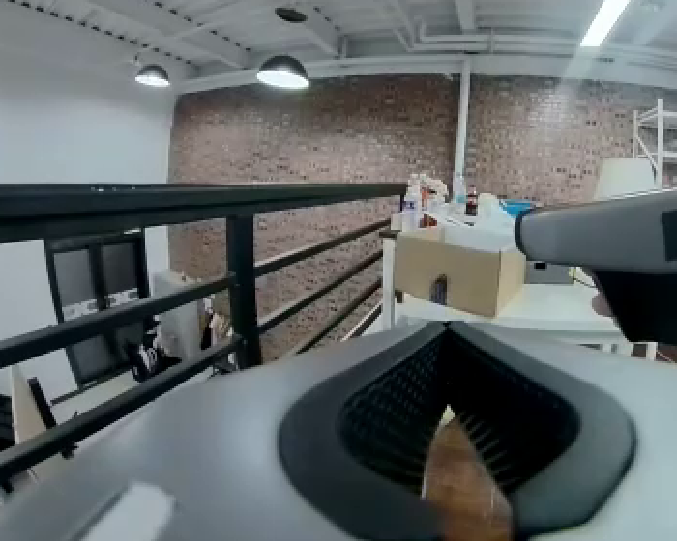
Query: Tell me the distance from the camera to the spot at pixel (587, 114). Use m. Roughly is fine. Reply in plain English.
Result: Roughly 2.2 meters.
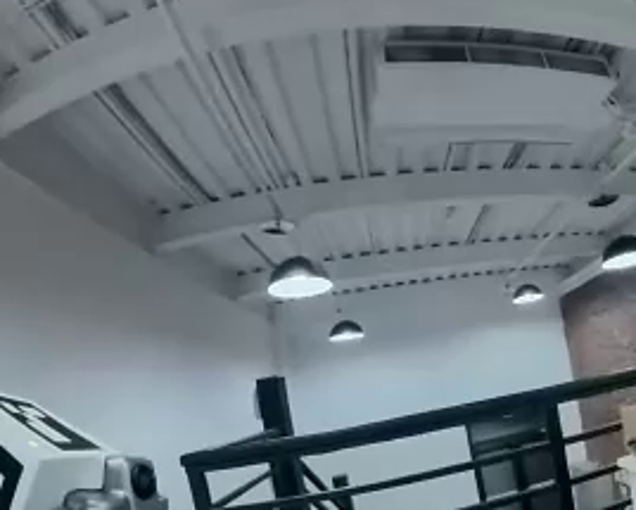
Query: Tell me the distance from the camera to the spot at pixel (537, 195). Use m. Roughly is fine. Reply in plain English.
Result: Roughly 3.0 meters.
